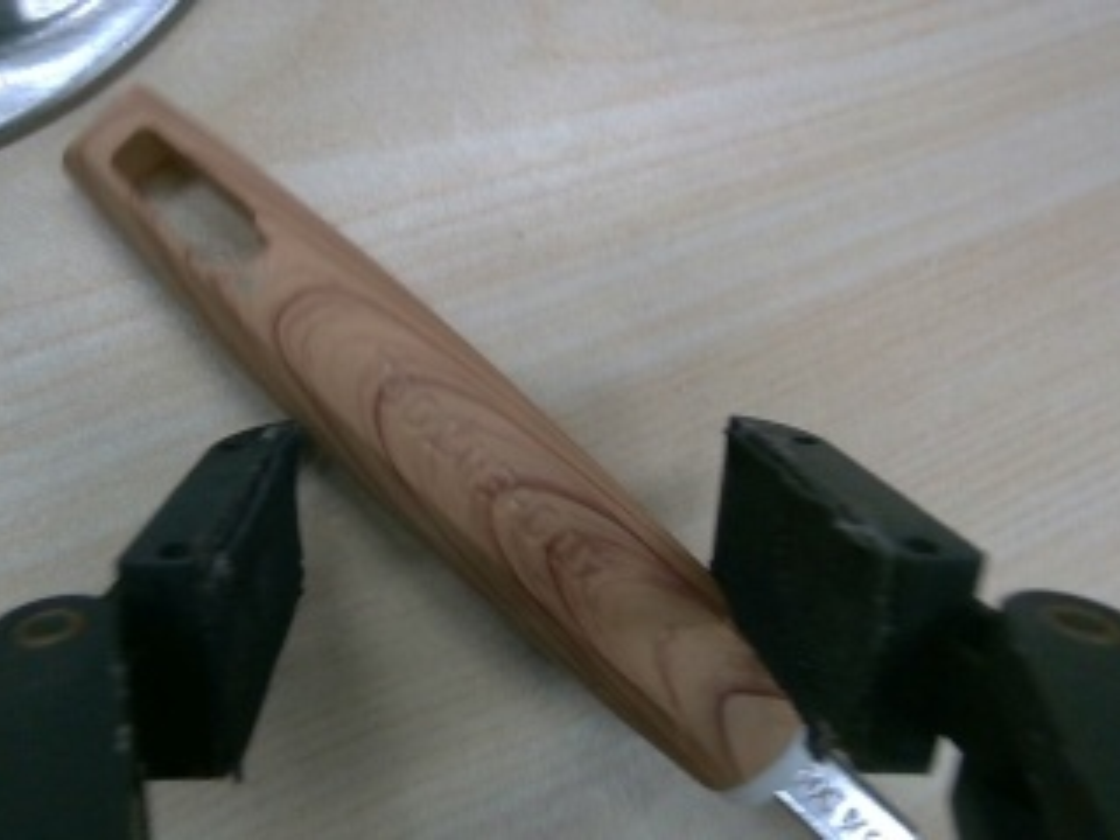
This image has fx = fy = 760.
1. The length of the whisk handle is what? Give it in meters. Number only.
0.120
2. Is the whisk handle's width under 0.05 m?
yes
